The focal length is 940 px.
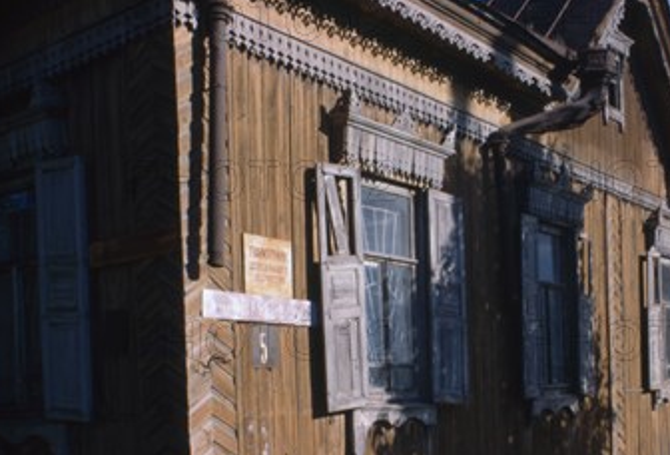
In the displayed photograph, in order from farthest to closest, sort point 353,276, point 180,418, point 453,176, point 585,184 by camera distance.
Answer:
point 585,184, point 453,176, point 353,276, point 180,418

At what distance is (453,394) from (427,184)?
176 centimetres

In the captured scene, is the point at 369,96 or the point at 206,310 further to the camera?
the point at 369,96

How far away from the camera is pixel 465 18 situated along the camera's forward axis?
821 centimetres

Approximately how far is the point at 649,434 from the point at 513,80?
5391mm

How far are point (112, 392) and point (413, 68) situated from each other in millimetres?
3750

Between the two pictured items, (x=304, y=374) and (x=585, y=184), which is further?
(x=585, y=184)

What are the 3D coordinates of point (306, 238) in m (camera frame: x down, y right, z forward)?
(0.08, -0.20, 6.66)

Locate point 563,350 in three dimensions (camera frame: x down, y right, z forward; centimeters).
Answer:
(134, 249, 1031)

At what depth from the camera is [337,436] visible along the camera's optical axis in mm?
6707

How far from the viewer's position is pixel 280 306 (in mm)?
6327

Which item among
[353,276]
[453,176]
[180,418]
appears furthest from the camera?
[453,176]

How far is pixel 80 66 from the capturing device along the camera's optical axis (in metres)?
6.51

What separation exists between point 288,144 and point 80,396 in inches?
86.5

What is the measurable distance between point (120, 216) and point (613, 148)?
7650 millimetres

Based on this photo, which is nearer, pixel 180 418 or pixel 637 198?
pixel 180 418

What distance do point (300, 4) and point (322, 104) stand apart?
0.73 meters

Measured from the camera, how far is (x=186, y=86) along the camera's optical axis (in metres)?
5.85

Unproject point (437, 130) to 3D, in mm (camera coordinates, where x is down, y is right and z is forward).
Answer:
(-847, 899, 8303)

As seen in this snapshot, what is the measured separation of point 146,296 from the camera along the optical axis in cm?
587

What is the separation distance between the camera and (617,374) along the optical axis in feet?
36.9

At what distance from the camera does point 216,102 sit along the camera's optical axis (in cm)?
589

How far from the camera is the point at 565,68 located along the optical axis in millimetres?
9886
